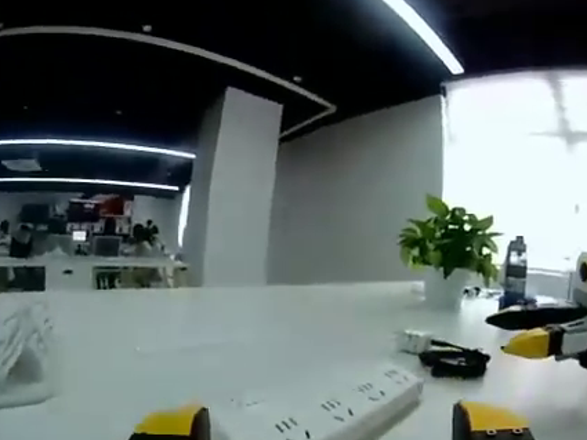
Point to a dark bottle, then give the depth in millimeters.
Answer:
[513, 272], 681 millimeters

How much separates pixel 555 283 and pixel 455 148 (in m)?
1.431

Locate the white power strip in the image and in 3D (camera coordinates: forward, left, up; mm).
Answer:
[318,424], at (165, -14, -138)

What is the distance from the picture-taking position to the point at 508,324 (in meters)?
0.255

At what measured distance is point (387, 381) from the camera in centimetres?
23.1

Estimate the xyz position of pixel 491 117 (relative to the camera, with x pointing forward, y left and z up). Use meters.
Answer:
(2.021, -1.644, 0.979)

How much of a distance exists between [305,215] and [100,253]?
7.954 ft

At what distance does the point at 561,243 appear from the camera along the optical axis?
56.97 inches

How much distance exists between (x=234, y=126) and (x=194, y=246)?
1384 mm

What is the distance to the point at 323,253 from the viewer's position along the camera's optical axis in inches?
132.15

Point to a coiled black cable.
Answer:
[456,363]

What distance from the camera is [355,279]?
2.947 m

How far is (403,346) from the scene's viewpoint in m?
0.391

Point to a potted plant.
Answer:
(449, 247)

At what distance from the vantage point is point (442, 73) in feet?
7.965

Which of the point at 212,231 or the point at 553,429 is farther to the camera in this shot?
the point at 212,231

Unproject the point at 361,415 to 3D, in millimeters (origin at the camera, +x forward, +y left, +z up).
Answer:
(180, -49, -146)

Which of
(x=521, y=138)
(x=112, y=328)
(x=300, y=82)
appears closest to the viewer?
(x=112, y=328)

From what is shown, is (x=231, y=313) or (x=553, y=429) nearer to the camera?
(x=553, y=429)

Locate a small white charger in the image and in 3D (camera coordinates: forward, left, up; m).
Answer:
(417, 341), at (0.376, -0.182, -0.175)

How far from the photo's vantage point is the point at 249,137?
3215 mm

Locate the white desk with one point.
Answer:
[214,341]

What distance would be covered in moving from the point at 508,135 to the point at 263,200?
2.579 metres
